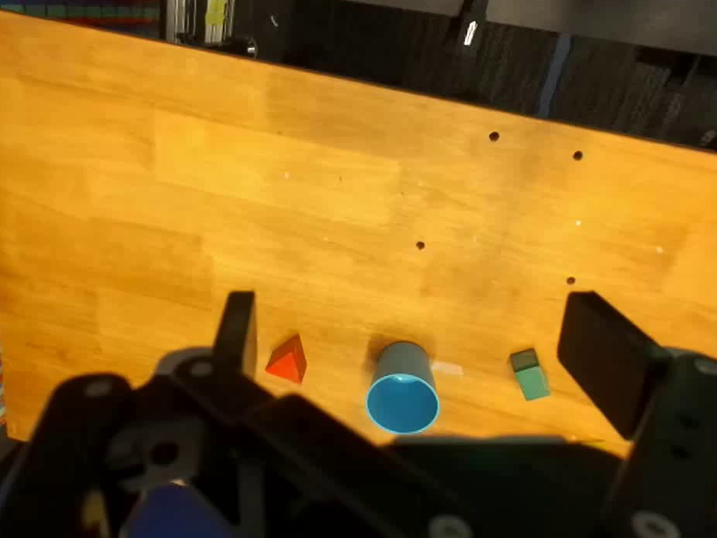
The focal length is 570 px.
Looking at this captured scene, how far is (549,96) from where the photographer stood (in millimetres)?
1287

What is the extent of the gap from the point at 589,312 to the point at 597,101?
4.183ft

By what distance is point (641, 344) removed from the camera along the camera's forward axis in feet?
0.434

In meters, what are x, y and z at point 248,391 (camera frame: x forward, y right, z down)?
(0.103, -0.020, 0.023)

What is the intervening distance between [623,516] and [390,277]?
1.817ft

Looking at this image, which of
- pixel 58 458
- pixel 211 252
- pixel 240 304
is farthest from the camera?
pixel 211 252

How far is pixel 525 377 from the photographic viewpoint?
25.03 inches

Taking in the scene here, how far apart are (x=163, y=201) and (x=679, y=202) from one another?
530 mm

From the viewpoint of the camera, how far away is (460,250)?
0.607 metres

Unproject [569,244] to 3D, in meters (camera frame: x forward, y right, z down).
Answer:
(0.590, 0.211, -0.025)

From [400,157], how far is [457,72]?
799 millimetres

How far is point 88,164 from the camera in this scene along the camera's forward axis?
0.626 m

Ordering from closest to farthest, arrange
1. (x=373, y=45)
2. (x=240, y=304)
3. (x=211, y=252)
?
(x=240, y=304) < (x=211, y=252) < (x=373, y=45)

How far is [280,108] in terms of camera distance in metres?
0.575

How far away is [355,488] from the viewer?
0.075 meters

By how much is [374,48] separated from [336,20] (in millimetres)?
104

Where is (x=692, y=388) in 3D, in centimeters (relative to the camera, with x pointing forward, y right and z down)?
(11.1, 6.2, 2.2)

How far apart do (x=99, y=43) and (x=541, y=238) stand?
50.1 cm

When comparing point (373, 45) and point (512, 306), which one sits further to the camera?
point (373, 45)

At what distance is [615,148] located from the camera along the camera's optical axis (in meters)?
0.551

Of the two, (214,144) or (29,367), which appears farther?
(29,367)

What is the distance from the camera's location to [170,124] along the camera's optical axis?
596 millimetres

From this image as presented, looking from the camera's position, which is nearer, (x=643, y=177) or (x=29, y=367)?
(x=643, y=177)
